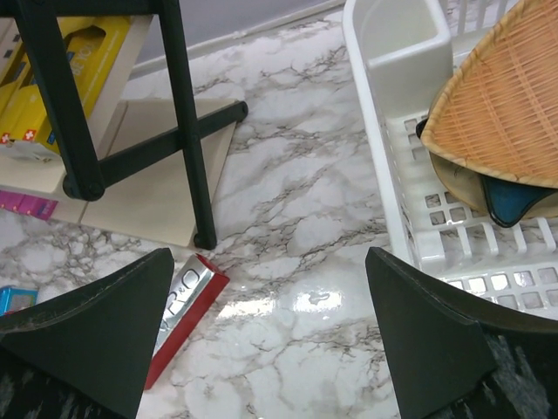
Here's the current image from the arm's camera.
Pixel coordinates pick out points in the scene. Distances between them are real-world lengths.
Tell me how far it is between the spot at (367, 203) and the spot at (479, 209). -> It comes to 12.7 centimeters.
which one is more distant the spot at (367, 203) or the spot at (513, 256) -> It would be the spot at (367, 203).
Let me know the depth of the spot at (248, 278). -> 46.2 centimeters or so.
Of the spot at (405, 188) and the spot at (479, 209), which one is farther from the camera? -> Probably the spot at (405, 188).
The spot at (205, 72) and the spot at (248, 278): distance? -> Approximately 39.1 centimeters.
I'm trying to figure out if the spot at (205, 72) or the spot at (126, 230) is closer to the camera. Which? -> Looks like the spot at (126, 230).
